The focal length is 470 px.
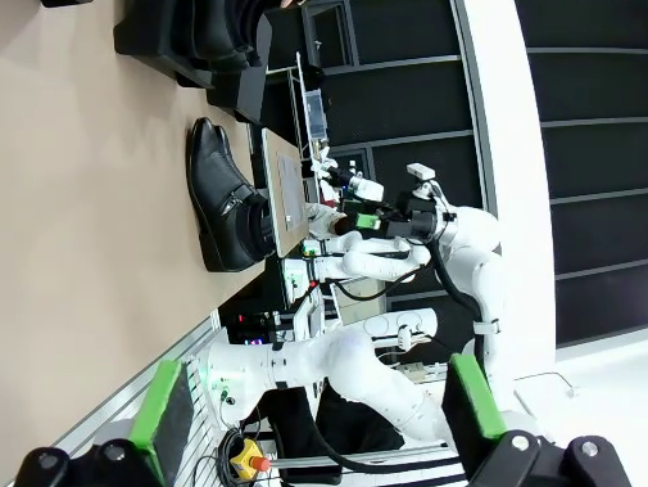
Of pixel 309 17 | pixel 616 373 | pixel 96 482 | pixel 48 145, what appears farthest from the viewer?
pixel 309 17

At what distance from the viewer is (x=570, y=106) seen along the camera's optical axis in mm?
4185

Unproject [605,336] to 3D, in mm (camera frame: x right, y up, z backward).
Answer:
(3100, -1025, -4421)

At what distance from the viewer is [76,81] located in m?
0.424

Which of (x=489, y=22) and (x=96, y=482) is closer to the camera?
(x=96, y=482)

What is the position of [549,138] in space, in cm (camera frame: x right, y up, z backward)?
(229.4, 106.2, -426.2)

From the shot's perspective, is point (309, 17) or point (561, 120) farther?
point (309, 17)

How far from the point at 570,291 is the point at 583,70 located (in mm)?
2335

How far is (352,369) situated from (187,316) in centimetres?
44.3

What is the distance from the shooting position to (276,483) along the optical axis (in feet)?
4.319

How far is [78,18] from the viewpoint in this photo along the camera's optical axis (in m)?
0.424

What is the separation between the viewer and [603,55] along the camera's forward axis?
405.6cm

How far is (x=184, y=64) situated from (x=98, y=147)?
0.202m

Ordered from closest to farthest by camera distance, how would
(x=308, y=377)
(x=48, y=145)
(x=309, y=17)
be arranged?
(x=48, y=145) < (x=308, y=377) < (x=309, y=17)

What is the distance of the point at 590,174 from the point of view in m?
4.242

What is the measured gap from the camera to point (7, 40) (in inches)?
12.09

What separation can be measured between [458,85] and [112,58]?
4701 mm

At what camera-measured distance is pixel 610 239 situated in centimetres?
429.8

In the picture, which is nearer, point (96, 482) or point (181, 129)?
point (96, 482)

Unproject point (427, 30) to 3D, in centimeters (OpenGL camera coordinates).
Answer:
(113.5, 231.6, -461.9)

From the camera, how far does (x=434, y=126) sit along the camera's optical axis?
15.616 feet

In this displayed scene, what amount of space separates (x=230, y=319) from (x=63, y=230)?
1.796 meters

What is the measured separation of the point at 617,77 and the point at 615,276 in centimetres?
214.5
